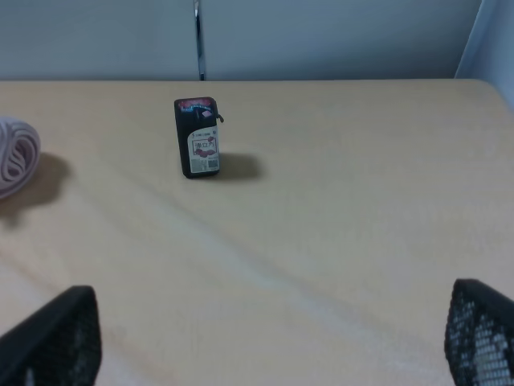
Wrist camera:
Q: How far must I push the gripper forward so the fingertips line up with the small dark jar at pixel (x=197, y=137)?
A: 15.4 inches
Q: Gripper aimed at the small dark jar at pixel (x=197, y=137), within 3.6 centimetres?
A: no
